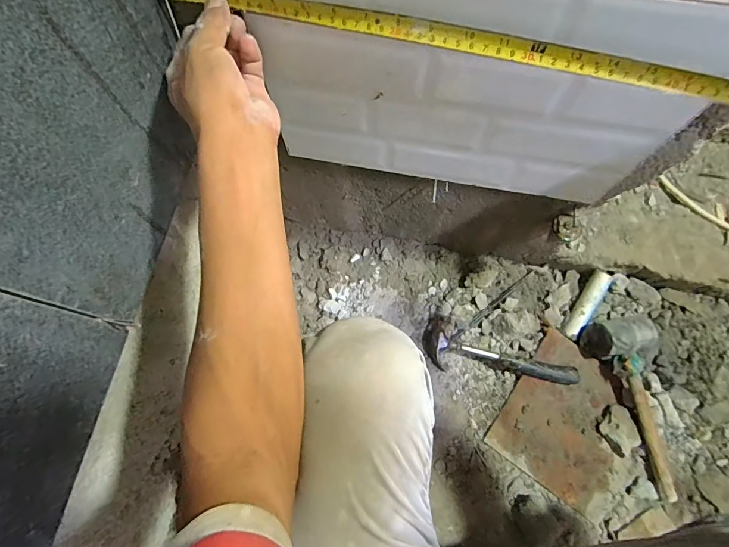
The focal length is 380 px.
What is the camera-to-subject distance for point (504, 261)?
73.6 centimetres

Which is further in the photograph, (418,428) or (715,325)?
(715,325)

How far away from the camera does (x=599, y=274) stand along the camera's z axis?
706 mm

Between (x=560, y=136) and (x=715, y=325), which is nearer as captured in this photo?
(x=560, y=136)

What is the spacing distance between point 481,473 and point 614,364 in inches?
12.25

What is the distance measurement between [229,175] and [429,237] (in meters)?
0.495

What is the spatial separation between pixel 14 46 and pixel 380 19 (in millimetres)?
231

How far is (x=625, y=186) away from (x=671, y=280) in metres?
0.357

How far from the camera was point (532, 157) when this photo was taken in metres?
0.424

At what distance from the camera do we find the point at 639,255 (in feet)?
2.253

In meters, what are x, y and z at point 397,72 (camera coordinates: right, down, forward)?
(0.030, -0.184, 0.346)

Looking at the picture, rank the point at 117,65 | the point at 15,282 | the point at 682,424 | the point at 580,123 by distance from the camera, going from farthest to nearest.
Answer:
the point at 682,424
the point at 580,123
the point at 117,65
the point at 15,282

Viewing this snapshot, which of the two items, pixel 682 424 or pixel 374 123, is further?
pixel 682 424

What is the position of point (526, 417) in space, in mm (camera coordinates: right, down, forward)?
(285, 255, 667)

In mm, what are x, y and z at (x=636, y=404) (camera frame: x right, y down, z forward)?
(480, 230, 666)

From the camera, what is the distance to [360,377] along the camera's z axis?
0.884 ft

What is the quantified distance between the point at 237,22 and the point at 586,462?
0.809 metres

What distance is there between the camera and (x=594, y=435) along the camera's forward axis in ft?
2.205

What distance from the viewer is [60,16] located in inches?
9.36

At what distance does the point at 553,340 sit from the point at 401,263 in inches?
12.45

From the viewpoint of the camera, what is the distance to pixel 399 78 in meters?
0.354

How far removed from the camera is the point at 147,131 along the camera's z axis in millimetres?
333

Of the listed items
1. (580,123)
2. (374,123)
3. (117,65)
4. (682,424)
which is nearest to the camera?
(117,65)
